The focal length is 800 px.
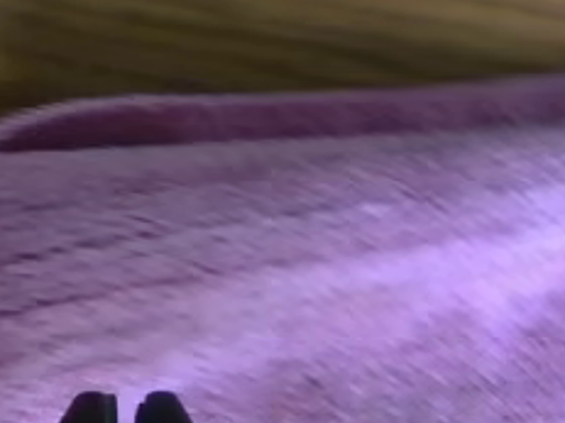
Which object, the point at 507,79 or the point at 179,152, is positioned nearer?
the point at 179,152

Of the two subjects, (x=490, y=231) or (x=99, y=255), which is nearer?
(x=99, y=255)

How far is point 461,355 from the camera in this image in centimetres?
20.7

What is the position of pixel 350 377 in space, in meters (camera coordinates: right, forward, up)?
(0.015, 0.198, -0.039)

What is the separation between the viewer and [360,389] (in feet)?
0.656

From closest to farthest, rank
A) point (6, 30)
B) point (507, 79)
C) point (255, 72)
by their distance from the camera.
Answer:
1. point (6, 30)
2. point (255, 72)
3. point (507, 79)

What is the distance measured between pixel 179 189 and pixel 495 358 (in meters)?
0.091

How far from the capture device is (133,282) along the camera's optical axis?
17.4 cm

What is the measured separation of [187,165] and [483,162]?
70mm

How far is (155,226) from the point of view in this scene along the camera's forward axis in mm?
173

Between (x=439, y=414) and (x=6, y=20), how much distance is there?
0.140 metres

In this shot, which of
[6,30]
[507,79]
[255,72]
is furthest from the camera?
[507,79]

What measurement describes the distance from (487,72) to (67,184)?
0.108m

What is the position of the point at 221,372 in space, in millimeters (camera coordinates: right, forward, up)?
(-15, 187, -37)

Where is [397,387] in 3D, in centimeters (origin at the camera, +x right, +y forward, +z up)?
(2.6, 20.3, -4.2)

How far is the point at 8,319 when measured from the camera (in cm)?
16.7

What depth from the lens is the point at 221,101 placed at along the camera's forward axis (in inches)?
7.14

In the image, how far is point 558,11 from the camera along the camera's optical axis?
0.697 feet

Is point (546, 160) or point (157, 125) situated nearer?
point (157, 125)

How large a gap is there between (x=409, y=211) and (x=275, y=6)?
5.6cm

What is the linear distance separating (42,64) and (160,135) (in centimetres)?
3.0

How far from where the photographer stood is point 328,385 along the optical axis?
0.197 meters

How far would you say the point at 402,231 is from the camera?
0.193 m
